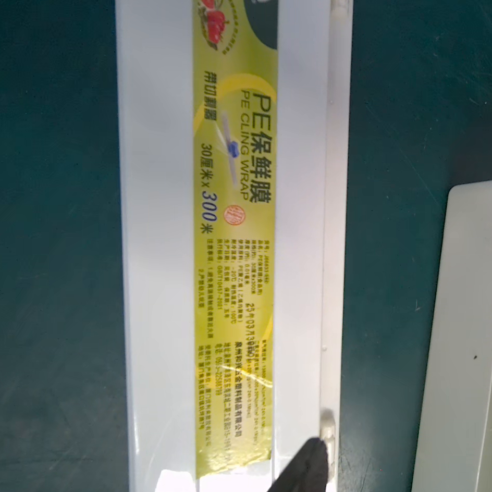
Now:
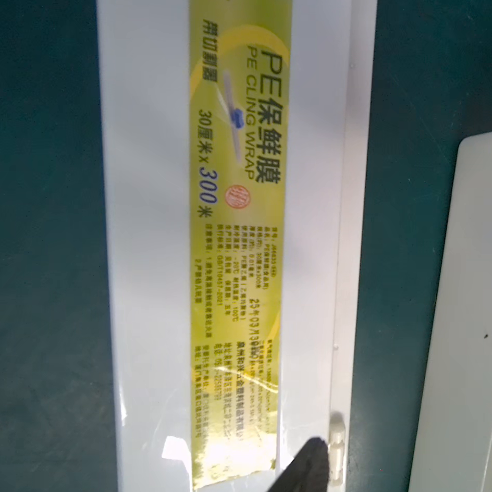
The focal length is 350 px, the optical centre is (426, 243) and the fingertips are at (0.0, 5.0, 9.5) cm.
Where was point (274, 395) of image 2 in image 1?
[268, 390]
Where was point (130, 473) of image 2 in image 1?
[140, 465]
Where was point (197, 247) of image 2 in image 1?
[200, 259]
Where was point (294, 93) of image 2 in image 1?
[281, 126]
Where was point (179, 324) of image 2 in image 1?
[184, 327]
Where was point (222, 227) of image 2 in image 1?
[221, 241]
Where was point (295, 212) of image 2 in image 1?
[284, 227]
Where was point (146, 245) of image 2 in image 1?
[156, 259]
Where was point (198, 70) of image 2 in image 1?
[200, 111]
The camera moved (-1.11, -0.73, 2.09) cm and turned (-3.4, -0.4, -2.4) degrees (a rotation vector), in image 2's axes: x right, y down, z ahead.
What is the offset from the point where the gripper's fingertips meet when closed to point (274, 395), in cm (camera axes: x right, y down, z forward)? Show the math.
In image 1: (268, 390)
Lens distortion: small
With the camera's turn undone = (268, 390) rotated by (3.4, 0.4, 2.4) degrees = (269, 359)
Disparity in y = 359 - 395 = -36 px
Pixels from centre = 359 - 243 = 116 px
Depth = (focal length · move down - pixels from centre · move ahead) / disparity = (350 · (-0.73) - 116 · 2.09) / (-36) = (-255.5 - 242.44) / (-36) = -497.94 / (-36) = 13.8 cm
Right of the camera ≈ -6.0 cm
Down from the camera ≈ 5.6 cm
Offset = (right, down, depth) - fingertips = (-6.0, 5.6, 13.8) - (0.0, 5.0, 9.5) = (-6.0, 0.6, 4.3) cm
If I closed now, would that point be between the fingertips? no
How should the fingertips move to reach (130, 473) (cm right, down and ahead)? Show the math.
In image 1: (140, 465)
Lens distortion: small
With the camera's turn undone = (140, 465) rotated by (3.4, 0.4, 2.4) degrees = (145, 424)
Disparity in y = 424 - 473 = -49 px
Pixels from centre = 424 - 243 = 181 px
Depth = (focal length · move down - pixels from centre · move ahead) / disparity = (350 · (-0.73) - 181 · 2.09) / (-49) = (-255.5 - 378.29) / (-49) = -633.79 / (-49) = 12.9 cm
Right of the camera ≈ -11.0 cm
Down from the camera ≈ 7.9 cm
Offset = (right, down, depth) - fingertips = (-11.0, 7.9, 12.9) - (0.0, 5.0, 9.5) = (-11.0, 2.9, 3.4) cm
If I closed now, would that point be between the fingertips? no
